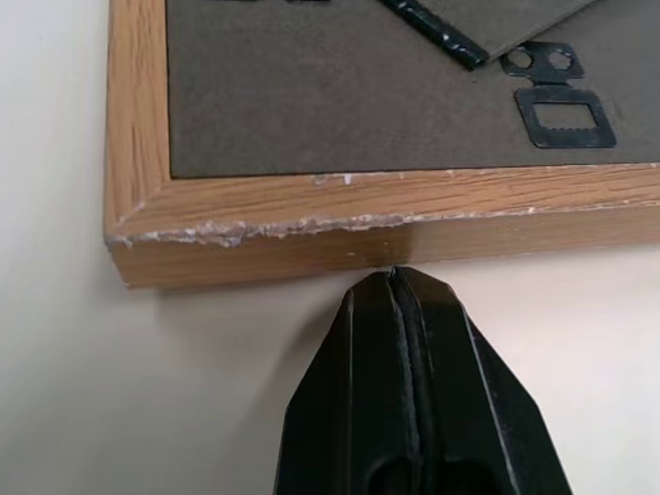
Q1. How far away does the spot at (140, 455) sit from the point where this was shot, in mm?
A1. 89 mm

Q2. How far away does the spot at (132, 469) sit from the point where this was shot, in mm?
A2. 88 mm

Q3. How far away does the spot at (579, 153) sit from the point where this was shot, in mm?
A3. 100 mm

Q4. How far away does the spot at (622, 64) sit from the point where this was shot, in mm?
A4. 118 mm

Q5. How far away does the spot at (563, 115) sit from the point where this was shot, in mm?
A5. 105 mm

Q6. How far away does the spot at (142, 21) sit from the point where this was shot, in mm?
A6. 95 mm

